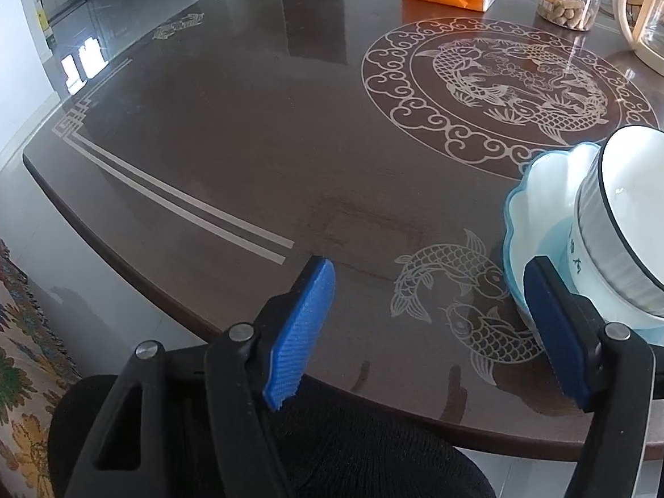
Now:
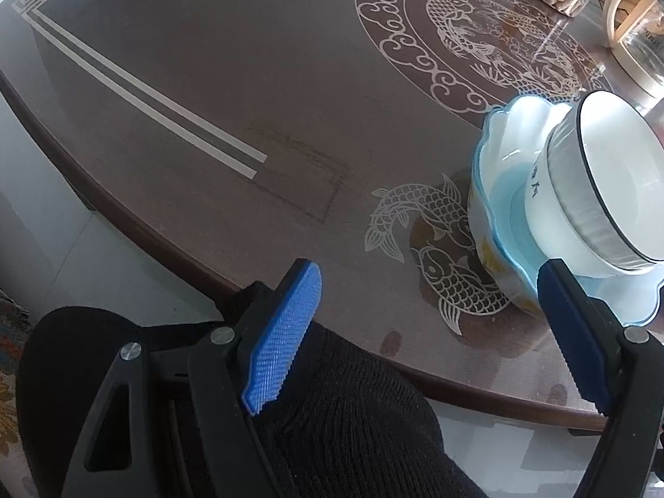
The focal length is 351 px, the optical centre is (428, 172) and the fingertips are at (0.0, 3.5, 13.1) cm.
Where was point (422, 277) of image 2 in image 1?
[451, 335]
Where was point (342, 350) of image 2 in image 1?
[359, 412]
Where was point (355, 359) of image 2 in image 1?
[372, 420]
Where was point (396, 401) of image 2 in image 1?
[422, 458]
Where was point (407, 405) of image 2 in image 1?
[436, 460]
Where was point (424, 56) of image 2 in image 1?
[435, 115]
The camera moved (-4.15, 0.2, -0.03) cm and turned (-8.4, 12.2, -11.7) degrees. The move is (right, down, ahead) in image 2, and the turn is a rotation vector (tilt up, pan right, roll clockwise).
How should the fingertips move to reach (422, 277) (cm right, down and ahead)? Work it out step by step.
Match in image 1: (451, 335)
Lens distortion: small
Without the rotation = (451, 335) rotated by (8.4, -12.2, 11.7) degrees = (350, 272)
Shift in x = 350 - 422 = -72 px
Pixels from centre = 350 - 428 = -78 px
Depth = (focal length · move right - pixels from centre · move ahead) / shift = (351 · (-4.15) - (-78) · (-0.03)) / (-72) = (-1456.65 - 2.34) / (-72) = -1458.99 / (-72) = 20.3 cm
Right of the camera ≈ -0.3 cm
Down from the camera ≈ 6.3 cm
From the fingertips = (right, down, depth) - fingertips = (-0.3, 6.3, 20.3) - (0.0, 3.5, 13.1) = (-0.3, 2.8, 7.2) cm
Is that point where the fingertips would close? no
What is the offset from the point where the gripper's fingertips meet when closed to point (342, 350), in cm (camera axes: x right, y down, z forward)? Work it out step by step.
Match in image 1: (359, 412)
Lens distortion: too large to triangulate
Depth by eye ≈ 13.9 cm
Right of the camera ≈ -3.8 cm
Down from the camera ≈ 8.0 cm
From the fingertips = (right, down, depth) - fingertips = (-3.8, 8.0, 13.9) - (0.0, 3.5, 13.1) = (-3.8, 4.5, 0.8) cm
Is that point where the fingertips would close? no
